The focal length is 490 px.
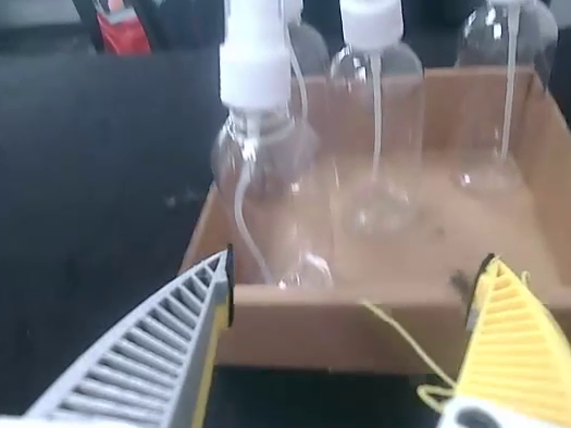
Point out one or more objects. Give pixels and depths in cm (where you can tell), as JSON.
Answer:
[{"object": "bottles", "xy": [273, 156]}, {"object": "box wall", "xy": [305, 332], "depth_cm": 18.4}]

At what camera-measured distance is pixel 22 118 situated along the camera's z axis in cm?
41.1

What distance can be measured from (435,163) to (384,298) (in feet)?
0.461

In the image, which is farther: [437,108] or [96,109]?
[96,109]

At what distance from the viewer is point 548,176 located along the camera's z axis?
234mm

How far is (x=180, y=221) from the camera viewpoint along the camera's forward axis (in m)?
0.289

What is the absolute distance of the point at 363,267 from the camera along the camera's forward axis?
0.789 feet

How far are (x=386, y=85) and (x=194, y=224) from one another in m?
0.140

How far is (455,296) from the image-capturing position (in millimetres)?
162

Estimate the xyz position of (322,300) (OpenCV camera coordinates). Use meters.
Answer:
(0.013, 0.029, 0.170)

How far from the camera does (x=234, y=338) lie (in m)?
0.193

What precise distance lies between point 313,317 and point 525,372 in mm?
95

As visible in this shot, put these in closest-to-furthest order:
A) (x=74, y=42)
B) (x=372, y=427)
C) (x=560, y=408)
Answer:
1. (x=560, y=408)
2. (x=372, y=427)
3. (x=74, y=42)

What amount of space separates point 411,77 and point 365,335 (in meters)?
0.102

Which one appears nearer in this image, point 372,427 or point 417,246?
point 372,427

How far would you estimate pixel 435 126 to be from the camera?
0.268m

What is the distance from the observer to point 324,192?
271 millimetres

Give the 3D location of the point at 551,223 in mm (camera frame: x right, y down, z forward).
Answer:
(122, 4, 228)
